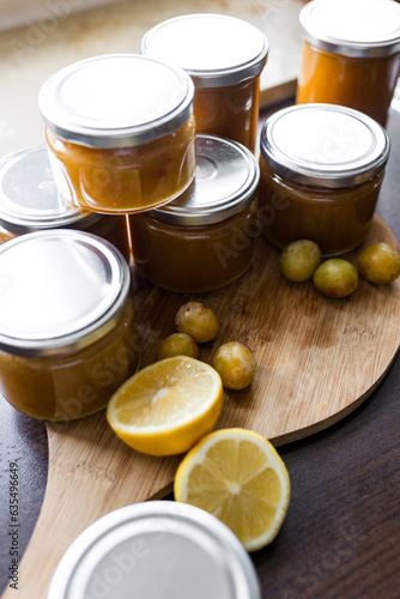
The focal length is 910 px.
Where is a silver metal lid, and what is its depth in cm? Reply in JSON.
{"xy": [116, 101], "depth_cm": 48.4}
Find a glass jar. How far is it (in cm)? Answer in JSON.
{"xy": [120, 132], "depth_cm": 46.1}
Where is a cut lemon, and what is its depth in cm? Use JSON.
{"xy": [237, 484], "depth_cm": 44.4}
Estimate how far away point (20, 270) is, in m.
0.474
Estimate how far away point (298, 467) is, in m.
0.476
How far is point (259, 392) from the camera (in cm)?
50.1
